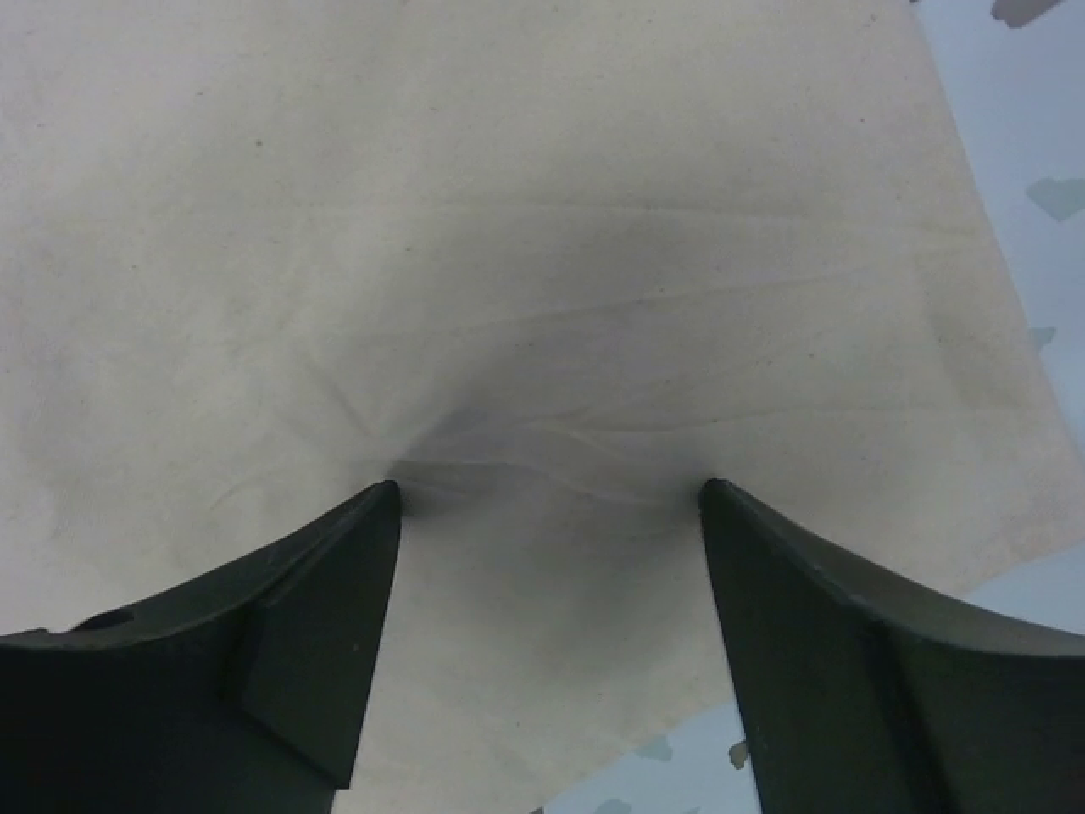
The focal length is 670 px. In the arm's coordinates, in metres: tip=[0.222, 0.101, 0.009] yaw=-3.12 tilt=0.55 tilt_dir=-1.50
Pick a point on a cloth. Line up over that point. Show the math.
Cloth: at (548, 263)
Going straight down, the gripper lands at: (550, 494)
Offset right in the picture ≈ 0.000 m
Offset up in the picture ≈ 0.051 m
Picture right, in the arm's axes = (cos(yaw), sin(yaw)) = (cos(-3.12), sin(-3.12)) = (-1.000, -0.022)
Picture up, in the arm's axes = (-sin(yaw), cos(yaw)) = (0.022, -1.000)
Move = offset right × picture right + offset up × picture up = 0.000 × (-1.000, -0.022) + 0.051 × (0.022, -1.000) = (0.001, -0.051) m
Goal = tip + move = (0.222, 0.101) + (0.001, -0.051) = (0.223, 0.050) m
Length of the move = √(0.001² + (-0.051)²) = 0.051 m
Lined up before the move (within 0.02 m)? 0.051 ≥ 0.02, so no
